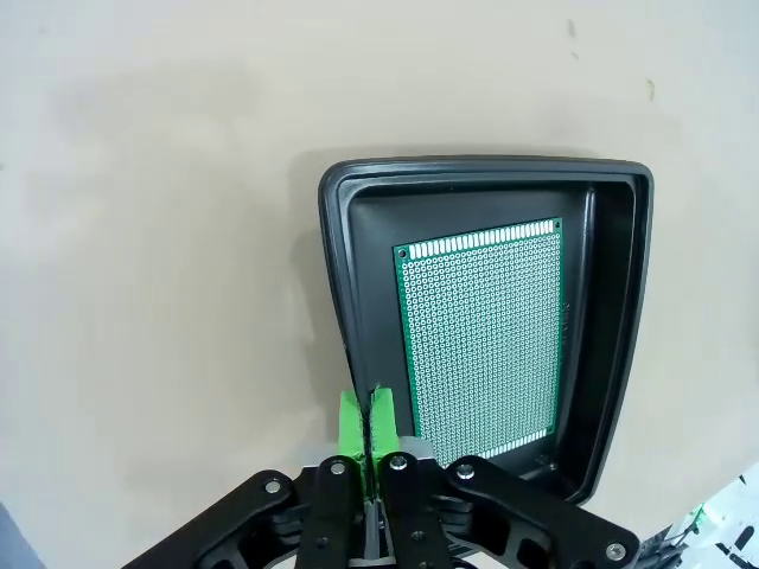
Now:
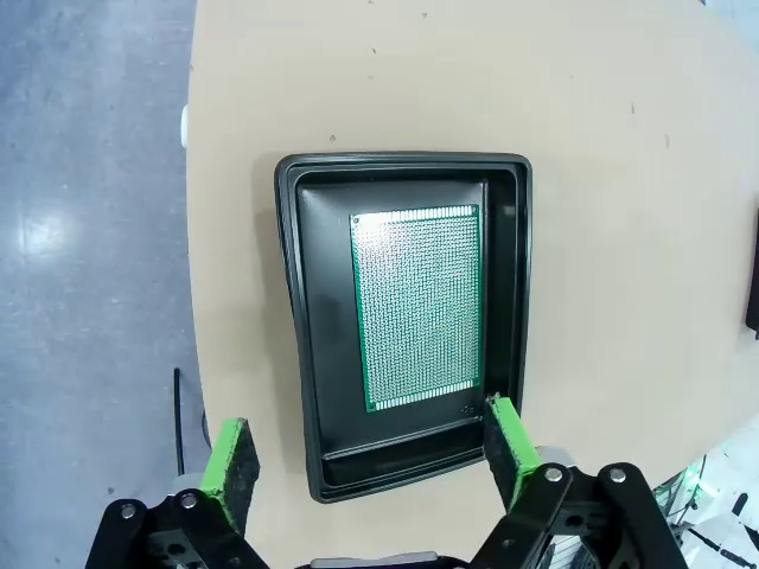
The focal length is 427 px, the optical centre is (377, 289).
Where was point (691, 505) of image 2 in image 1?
[693, 530]
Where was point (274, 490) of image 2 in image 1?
[65, 550]
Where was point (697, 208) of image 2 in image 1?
[707, 199]
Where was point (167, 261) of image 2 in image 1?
hidden
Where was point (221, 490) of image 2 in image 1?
on the gripper
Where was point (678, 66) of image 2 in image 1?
out of view
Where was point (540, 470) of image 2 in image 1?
on the gripper
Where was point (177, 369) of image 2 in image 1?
hidden
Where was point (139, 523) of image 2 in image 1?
on the gripper
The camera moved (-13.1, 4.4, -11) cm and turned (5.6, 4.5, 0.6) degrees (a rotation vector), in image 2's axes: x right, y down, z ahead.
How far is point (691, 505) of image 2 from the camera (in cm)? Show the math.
Match in image 1: (693, 530)
Lens distortion: too large to triangulate
Estimated depth: about 73.1 cm
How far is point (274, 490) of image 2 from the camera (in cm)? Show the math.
Match in image 1: (65, 550)
Lens distortion: too large to triangulate
Estimated depth: about 24.7 cm
